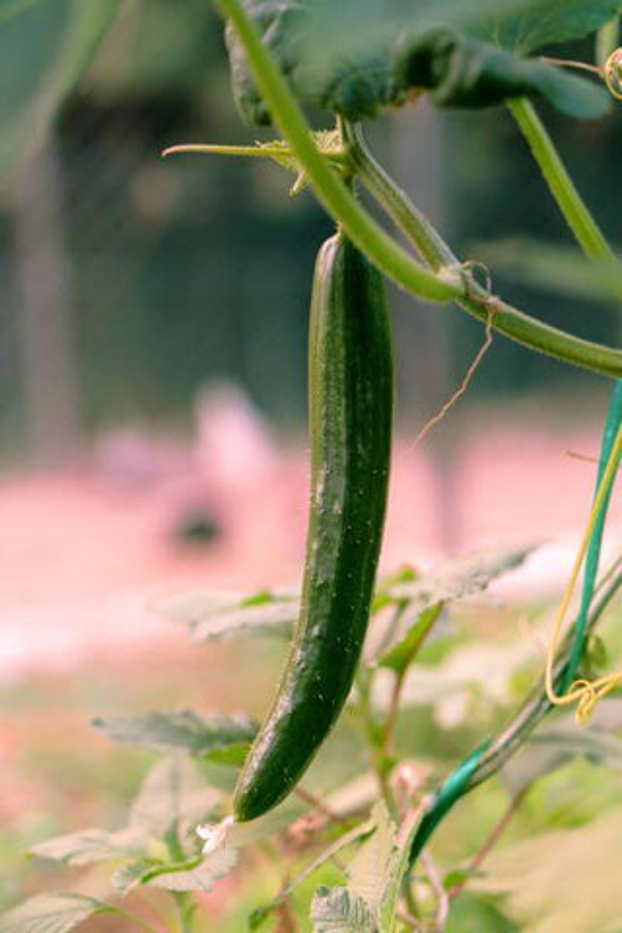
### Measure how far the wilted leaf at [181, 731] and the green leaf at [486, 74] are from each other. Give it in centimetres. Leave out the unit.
36.1

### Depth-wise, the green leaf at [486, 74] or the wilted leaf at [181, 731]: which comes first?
green leaf

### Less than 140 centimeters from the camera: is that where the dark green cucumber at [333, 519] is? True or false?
True

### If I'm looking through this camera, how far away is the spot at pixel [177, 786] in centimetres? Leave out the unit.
98.3

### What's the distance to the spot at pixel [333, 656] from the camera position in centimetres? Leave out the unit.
79.0

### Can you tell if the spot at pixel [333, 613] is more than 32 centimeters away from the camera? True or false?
True

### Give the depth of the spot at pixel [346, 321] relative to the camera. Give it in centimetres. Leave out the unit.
78.0

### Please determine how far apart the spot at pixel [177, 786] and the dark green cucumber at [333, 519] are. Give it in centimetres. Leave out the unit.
24.1

